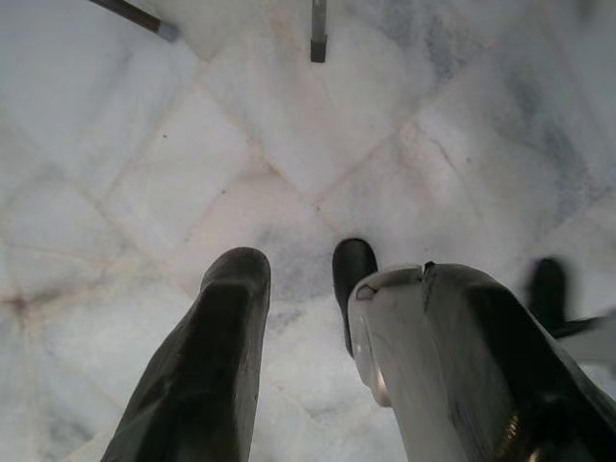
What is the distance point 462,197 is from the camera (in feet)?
2.041

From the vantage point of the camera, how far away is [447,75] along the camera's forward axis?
609 mm

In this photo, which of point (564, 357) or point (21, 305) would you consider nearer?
point (564, 357)

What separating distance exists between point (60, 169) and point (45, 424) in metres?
0.445

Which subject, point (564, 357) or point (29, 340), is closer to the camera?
point (564, 357)

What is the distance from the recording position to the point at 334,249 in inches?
24.92

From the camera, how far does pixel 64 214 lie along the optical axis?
65.0 cm

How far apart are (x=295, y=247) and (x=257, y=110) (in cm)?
22.8

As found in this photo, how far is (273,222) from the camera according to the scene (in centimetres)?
63.4

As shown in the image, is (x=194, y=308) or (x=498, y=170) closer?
(x=194, y=308)

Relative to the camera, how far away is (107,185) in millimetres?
643

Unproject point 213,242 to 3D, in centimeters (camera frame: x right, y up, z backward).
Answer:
(-15.9, -1.9, -64.1)

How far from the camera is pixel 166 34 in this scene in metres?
0.607

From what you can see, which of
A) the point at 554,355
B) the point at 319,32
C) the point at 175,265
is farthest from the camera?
the point at 175,265

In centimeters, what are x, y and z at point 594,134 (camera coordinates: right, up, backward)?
(44.3, 15.0, -60.6)

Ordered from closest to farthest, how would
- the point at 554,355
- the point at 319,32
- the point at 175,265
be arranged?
the point at 554,355 < the point at 319,32 < the point at 175,265

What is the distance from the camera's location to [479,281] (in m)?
0.081

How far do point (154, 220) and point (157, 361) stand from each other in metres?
0.625

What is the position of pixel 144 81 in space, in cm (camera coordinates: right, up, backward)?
(-26.6, 24.0, -62.7)

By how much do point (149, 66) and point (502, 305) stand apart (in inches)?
26.92

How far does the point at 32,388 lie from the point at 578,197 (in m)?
0.966

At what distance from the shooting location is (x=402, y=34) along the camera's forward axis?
23.88 inches

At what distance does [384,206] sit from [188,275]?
0.340 metres
